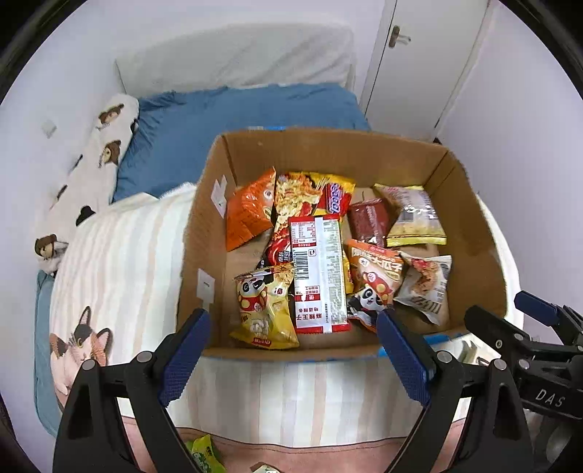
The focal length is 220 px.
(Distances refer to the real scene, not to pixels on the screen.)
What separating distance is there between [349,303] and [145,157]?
1.06 m

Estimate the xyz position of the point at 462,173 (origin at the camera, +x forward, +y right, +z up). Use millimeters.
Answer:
(228, 229, 96)

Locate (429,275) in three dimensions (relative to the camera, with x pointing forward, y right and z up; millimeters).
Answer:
(239, 169, -40)

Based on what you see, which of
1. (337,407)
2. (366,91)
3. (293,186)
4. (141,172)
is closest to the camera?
(337,407)

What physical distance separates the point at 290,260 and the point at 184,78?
1496mm

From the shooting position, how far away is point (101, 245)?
267mm

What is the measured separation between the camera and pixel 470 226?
0.22m

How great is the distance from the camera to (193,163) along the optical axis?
0.82m

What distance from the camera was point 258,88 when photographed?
111.7 cm

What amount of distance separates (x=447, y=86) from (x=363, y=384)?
199.9cm

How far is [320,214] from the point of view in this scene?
0.27 meters

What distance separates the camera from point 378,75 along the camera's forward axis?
3.786 ft

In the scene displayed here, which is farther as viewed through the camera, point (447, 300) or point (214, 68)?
point (214, 68)

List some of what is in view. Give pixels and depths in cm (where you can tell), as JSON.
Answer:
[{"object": "yellow panda bag", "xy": [264, 306], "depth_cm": 22.6}, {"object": "orange panda seed bag", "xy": [374, 280], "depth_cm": 24.9}, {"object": "green packet", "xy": [204, 451]}, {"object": "blue pillow", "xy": [237, 120], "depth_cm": 96.8}, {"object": "open cardboard box", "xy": [204, 233], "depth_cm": 22.4}, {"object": "white oat biscuit pack", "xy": [425, 284], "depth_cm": 23.7}]

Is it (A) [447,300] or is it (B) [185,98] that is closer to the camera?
(A) [447,300]

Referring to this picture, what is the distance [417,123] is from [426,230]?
1.86 meters

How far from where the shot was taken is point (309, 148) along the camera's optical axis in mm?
276

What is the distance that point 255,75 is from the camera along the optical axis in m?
1.11
